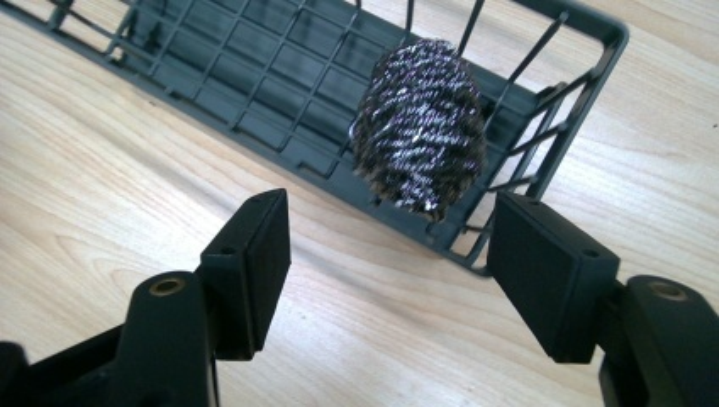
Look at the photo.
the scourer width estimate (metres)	0.05
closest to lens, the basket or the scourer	scourer
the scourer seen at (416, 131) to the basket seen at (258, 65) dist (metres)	0.12
